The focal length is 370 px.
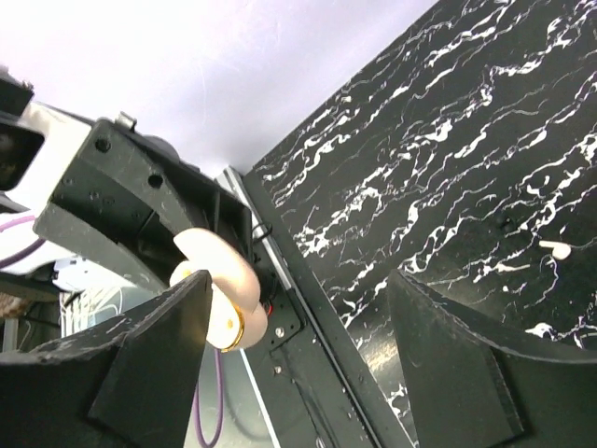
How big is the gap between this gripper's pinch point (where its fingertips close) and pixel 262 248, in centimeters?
50.3

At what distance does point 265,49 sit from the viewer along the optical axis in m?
0.648

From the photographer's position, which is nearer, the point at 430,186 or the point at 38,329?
the point at 430,186

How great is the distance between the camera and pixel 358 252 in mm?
553

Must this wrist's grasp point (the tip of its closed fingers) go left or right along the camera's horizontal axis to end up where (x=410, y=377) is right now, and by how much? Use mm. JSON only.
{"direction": "right", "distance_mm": 37}

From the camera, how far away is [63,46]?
0.529m

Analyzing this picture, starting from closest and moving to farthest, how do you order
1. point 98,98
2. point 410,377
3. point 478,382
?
point 478,382
point 410,377
point 98,98

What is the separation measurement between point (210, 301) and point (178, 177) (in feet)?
0.330

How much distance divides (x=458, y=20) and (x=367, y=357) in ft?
1.909

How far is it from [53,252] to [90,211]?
10.37 inches

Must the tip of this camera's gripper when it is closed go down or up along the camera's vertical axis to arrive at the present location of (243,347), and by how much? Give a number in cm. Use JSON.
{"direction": "down", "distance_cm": 3.6}

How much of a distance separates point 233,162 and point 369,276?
16.55 inches

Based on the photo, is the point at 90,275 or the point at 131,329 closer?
the point at 131,329

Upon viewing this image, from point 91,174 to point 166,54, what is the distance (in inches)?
18.57

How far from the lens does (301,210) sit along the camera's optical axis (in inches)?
25.32

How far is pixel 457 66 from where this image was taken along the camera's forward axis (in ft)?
1.939

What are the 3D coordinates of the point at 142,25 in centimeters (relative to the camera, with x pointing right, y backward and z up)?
(-24.2, -54.8, 30.6)

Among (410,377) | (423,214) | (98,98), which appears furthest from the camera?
(98,98)

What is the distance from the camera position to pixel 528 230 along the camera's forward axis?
44.4 centimetres

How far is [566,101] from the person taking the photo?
48.0 cm

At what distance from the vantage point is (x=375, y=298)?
1.678 ft

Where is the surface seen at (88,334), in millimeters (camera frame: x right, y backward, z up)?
(-49, -83, -24)

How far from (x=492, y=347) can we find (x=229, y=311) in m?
0.116

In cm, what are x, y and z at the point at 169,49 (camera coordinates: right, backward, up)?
(-21.5, -58.5, 28.9)

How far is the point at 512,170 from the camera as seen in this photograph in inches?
18.97

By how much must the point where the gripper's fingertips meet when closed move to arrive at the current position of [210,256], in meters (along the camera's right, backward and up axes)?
(-0.040, -0.019, 0.006)
